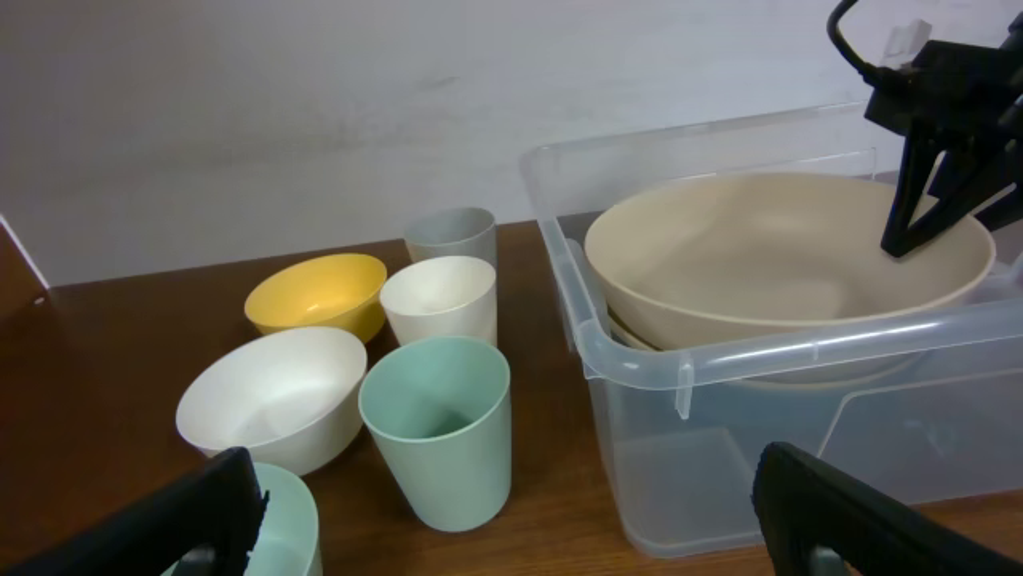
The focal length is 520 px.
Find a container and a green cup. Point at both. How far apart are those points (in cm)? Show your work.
Container: pixel (911, 421), depth ≈ 20.2 cm
Green cup: pixel (435, 402), depth ≈ 29.7 cm
Difference in the image plane ≈ 20.2 cm
Depth difference = 29.7 − 20.2 = 9.5 cm
Distance = √(difference in the image plane² + depth difference²) = √(20.2² + 9.5²) = 22.3 cm
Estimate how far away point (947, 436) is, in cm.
21.0
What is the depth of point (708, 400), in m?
0.181
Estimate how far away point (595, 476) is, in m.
0.288
